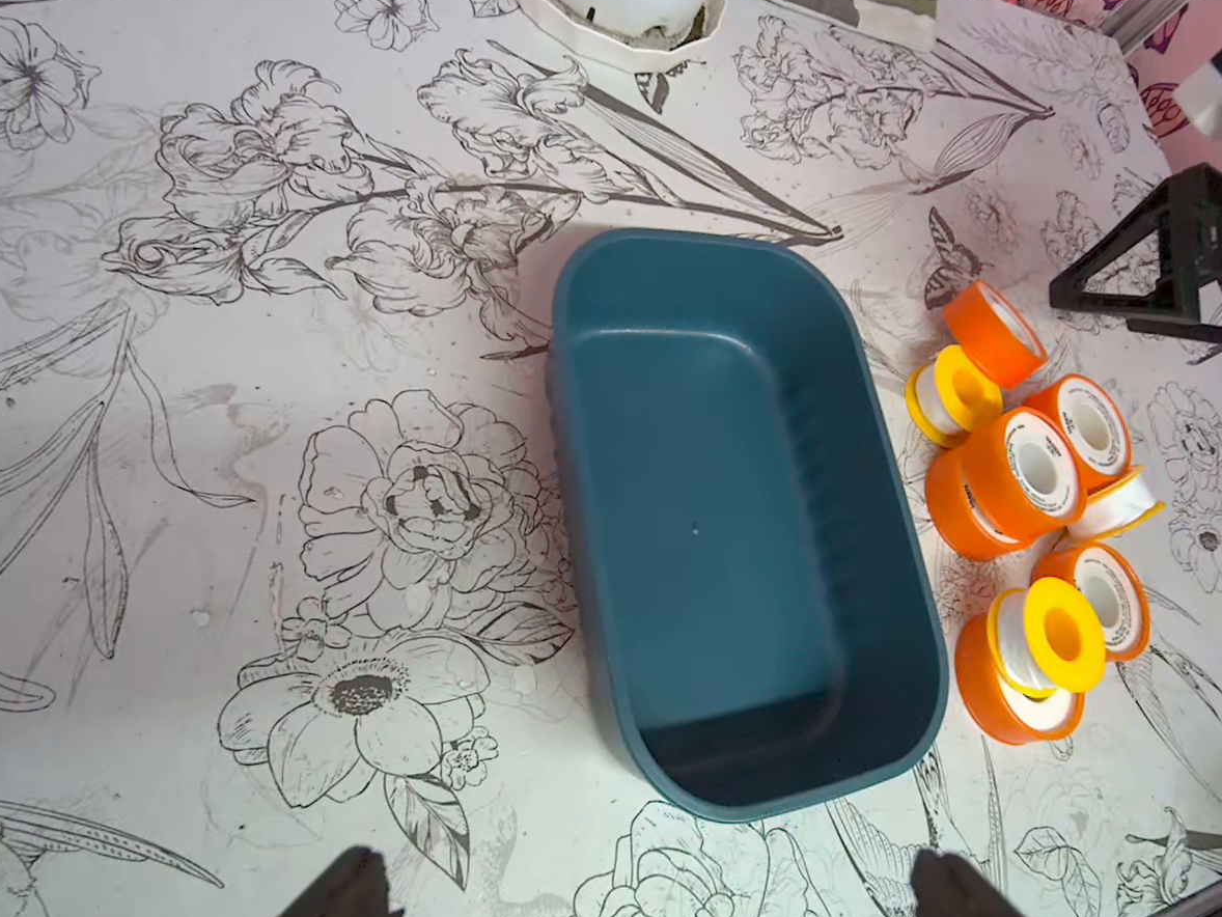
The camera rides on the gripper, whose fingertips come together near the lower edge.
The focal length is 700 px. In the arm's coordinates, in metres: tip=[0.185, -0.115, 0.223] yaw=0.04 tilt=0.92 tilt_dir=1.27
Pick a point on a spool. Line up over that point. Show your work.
Spool: pixel (998, 340)
Spot straight below the gripper: (446, 826)
Error right in the image ~ 0.306 m
Error up in the image ~ 0.258 m
Image right, in the arm's axes = (cos(yaw), sin(yaw)) = (cos(0.04), sin(0.04)) = (0.999, 0.040)
Image up, in the arm's axes = (-sin(yaw), cos(yaw)) = (-0.040, 0.999)
Move = error right * image right + error up * image up = 0.306 * (0.999, 0.040) + 0.258 * (-0.040, 0.999) = (0.295, 0.270) m
Goal = tip + move = (0.185, -0.115) + (0.295, 0.270) = (0.480, 0.155) m
Length of the move = sqrt(0.295**2 + 0.270**2) = 0.400 m
Lined up to begin with (within 0.02 m)? 0.400 >= 0.02, so no
